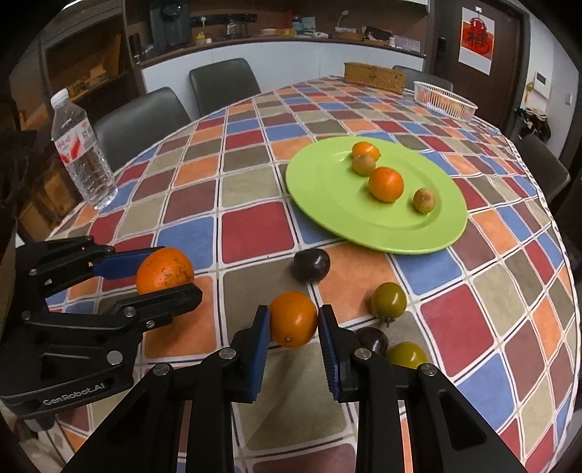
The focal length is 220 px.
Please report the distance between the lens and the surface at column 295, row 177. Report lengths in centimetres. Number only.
23.8
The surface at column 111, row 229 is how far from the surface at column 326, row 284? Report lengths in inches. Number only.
11.5
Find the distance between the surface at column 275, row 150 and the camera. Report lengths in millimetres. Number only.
316
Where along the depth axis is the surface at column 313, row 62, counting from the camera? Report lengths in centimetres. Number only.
138.3
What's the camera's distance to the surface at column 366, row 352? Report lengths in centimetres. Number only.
7.8
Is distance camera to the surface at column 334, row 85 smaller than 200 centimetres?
Yes
